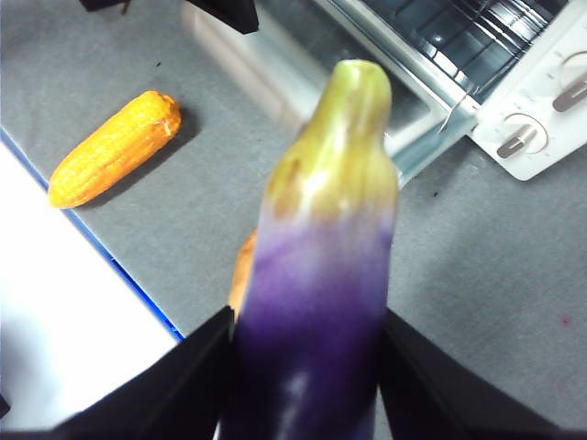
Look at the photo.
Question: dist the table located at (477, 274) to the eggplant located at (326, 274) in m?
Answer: About 0.326m apart.

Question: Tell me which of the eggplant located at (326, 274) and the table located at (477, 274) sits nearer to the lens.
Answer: The eggplant is closest.

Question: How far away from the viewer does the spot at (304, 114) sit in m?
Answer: It's 0.411m away.

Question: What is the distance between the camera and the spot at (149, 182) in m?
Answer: Somewhere near 0.385m.

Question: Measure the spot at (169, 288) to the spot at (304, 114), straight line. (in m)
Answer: roughly 0.209m

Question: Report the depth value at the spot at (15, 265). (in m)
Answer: 0.359m.

